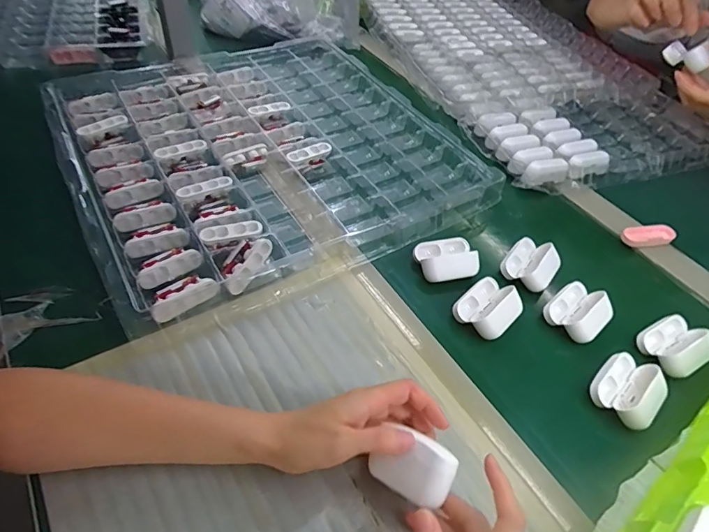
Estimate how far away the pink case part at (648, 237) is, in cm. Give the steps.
Edges: (620, 238), (676, 233)
Actual size ≈ 6.9 cm
Size in pixels = √((676 − 620)² + (238 − 233)²) = 56 px
Focal length ≈ 450 px
Distance = focal length × actual size ÷ size in pixels = 450 × 6.9 ÷ 56 = 55.4 cm
